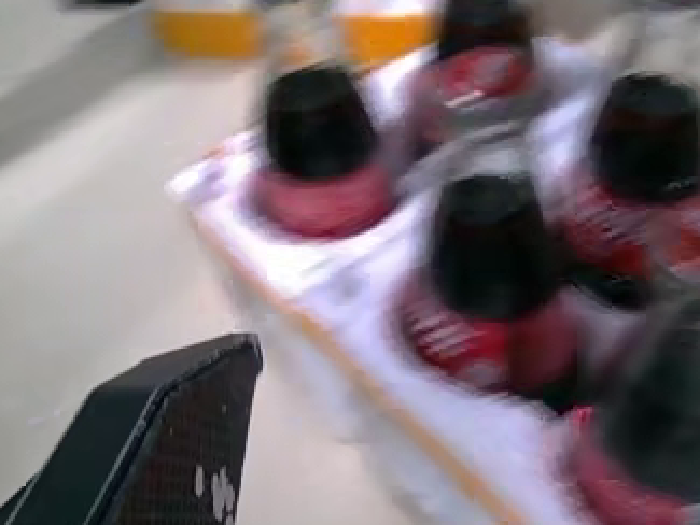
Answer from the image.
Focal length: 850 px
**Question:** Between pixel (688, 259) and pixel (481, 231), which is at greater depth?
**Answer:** pixel (481, 231)

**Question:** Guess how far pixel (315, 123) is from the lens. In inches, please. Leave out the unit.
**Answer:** 11.4

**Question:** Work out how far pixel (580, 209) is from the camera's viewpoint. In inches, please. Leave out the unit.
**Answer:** 11.1

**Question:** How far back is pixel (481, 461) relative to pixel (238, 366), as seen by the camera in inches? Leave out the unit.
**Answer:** 5.4

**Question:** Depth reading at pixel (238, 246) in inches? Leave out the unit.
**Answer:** 12.2

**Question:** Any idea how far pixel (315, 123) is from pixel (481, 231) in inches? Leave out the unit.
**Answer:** 3.2

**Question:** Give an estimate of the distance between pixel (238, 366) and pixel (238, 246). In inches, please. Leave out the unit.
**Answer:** 8.6

